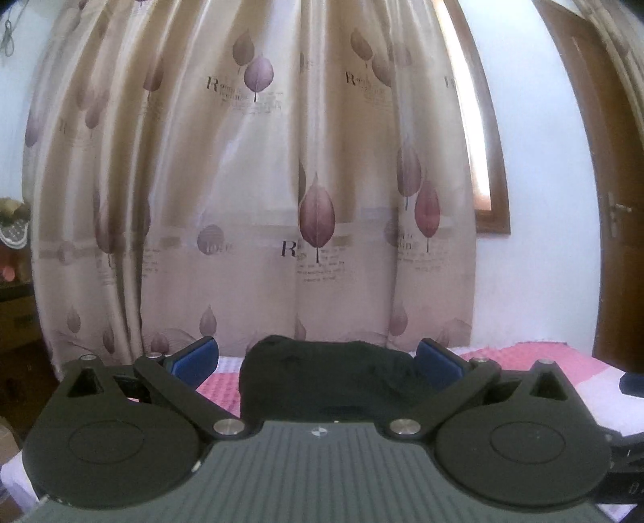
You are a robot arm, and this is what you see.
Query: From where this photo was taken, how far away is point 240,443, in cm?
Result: 5.4 cm.
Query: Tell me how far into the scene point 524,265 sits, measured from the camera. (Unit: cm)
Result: It's 74.5 cm away.
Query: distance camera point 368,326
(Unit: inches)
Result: 29.9 in, roughly.
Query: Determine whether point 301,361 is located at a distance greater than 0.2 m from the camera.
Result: Yep.
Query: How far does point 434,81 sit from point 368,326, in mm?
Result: About 693 mm.
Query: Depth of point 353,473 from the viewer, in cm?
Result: Somewhere near 4.6 cm.
